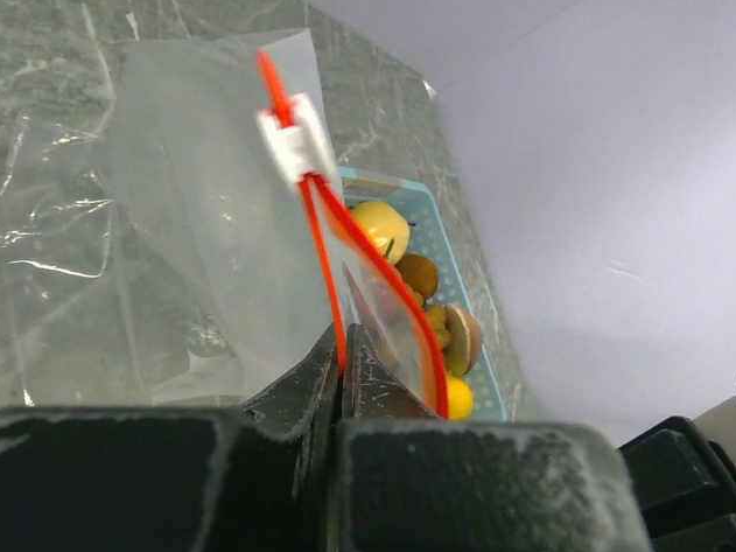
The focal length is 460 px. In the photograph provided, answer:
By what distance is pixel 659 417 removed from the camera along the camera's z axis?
0.72 metres

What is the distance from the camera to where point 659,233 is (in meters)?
0.71

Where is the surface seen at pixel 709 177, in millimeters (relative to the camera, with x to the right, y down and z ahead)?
(509, -146, 673)

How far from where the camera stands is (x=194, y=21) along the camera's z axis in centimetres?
46.1

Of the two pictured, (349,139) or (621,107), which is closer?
(349,139)

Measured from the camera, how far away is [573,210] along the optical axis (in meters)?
0.79

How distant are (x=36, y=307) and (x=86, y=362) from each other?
0.04m

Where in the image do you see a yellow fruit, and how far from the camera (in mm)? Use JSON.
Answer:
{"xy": [380, 226], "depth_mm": 468}

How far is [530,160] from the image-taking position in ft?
2.74

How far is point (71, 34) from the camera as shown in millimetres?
351

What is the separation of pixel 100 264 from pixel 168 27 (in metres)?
0.26

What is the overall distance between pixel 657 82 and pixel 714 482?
2.463 feet

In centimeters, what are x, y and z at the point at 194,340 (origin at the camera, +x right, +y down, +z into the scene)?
(-13.2, 4.9, 34.4)

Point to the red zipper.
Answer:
(326, 247)

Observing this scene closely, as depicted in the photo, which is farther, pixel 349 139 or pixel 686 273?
pixel 686 273

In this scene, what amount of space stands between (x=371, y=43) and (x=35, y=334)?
69.6cm

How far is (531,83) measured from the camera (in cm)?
83.3

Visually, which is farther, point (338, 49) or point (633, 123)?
point (633, 123)

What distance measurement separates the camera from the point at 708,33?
67.3 centimetres
